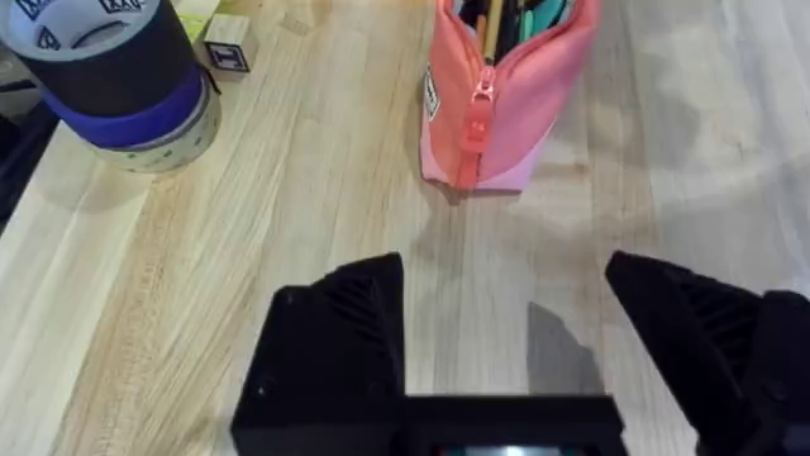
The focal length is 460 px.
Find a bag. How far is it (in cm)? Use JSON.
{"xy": [494, 105], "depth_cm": 26.7}
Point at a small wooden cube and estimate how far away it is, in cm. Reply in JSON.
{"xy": [232, 44], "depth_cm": 35.4}
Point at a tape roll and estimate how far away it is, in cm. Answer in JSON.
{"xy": [167, 152], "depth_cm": 32.4}
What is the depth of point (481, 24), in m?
0.350
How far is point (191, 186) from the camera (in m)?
0.334
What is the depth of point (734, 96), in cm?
38.2
